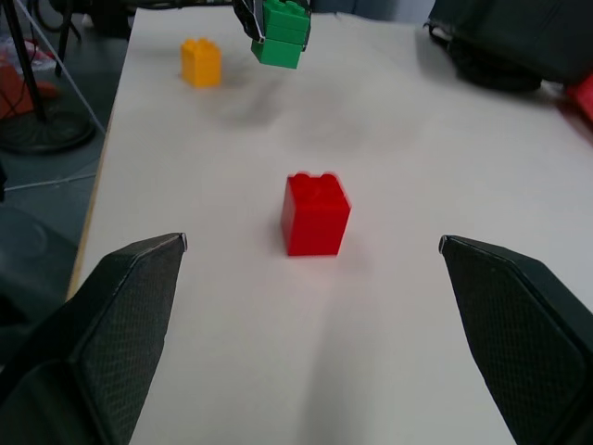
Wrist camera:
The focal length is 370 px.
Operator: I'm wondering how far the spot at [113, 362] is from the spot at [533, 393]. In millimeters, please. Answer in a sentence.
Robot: The spot at [533, 393] and the spot at [113, 362] sit about 73 mm from each other.
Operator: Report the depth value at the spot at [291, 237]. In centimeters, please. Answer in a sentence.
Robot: Along the camera's viewing axis, the spot at [291, 237] is 20.7 cm out.
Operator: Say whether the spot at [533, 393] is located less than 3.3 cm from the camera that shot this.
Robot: nope
